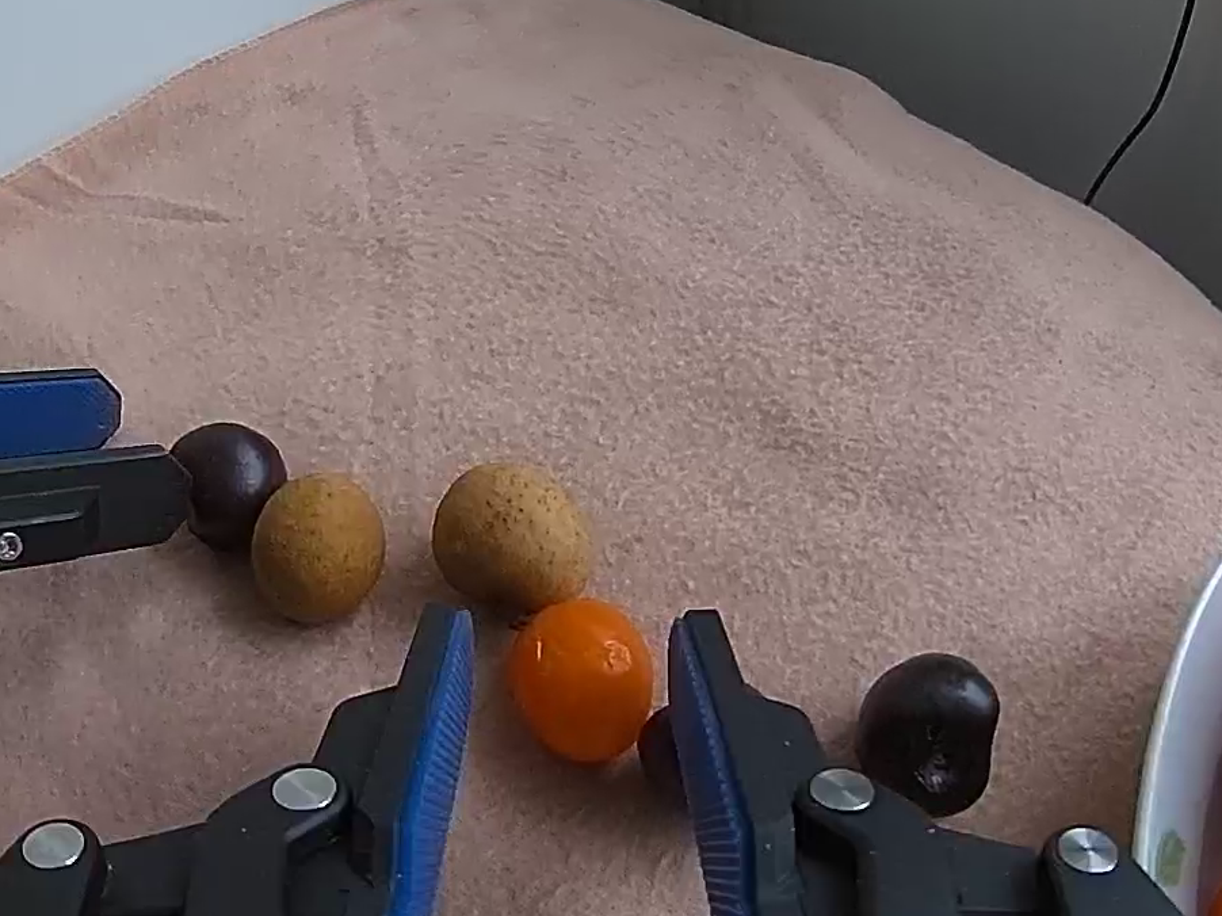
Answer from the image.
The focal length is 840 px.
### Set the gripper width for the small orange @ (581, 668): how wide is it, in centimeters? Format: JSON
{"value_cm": 2.3}

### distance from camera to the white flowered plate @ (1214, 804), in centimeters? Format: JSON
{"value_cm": 10.3}

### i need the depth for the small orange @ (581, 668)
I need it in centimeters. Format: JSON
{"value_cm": 12.9}

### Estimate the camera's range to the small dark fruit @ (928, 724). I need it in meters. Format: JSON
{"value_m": 0.115}

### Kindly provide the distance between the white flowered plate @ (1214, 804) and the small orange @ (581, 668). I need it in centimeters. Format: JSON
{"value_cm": 12.0}

